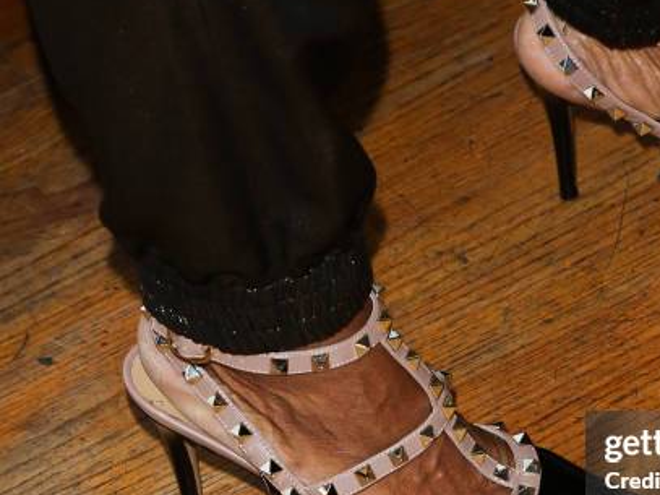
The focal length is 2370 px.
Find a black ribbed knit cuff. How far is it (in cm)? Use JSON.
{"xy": [260, 304], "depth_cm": 91.8}
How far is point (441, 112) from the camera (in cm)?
122.8
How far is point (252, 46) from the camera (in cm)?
84.7
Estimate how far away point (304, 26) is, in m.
0.86
